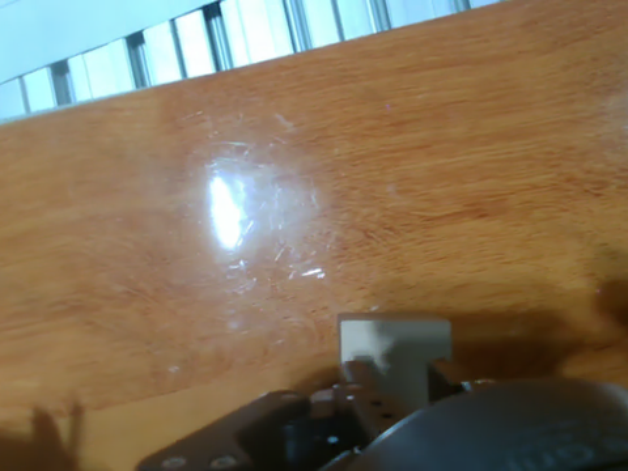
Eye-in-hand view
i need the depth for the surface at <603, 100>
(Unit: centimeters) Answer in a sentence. Along the camera's viewing axis, the surface at <603, 100> is 32.7 centimetres out.
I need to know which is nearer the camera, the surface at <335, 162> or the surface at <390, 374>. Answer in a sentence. In the comparison between the surface at <335, 162> and the surface at <390, 374>, the closer to the camera is the surface at <390, 374>.
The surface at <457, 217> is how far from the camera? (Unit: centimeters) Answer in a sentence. In camera coordinates, the surface at <457, 217> has a depth of 32.4 centimetres.
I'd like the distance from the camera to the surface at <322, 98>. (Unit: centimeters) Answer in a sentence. The z-distance from the camera to the surface at <322, 98> is 32.7 centimetres.
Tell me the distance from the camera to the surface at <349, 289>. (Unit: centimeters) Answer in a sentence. Looking through the camera, the surface at <349, 289> is about 32.2 centimetres away.
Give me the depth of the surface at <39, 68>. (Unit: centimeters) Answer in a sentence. The estimated depth of the surface at <39, 68> from the camera is 32.9 centimetres.
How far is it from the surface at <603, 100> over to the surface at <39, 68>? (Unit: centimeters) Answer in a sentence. The direct distance between the surface at <603, 100> and the surface at <39, 68> works out to 31.1 centimetres.
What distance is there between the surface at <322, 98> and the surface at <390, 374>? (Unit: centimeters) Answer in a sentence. The surface at <322, 98> and the surface at <390, 374> are 15.3 centimetres apart.
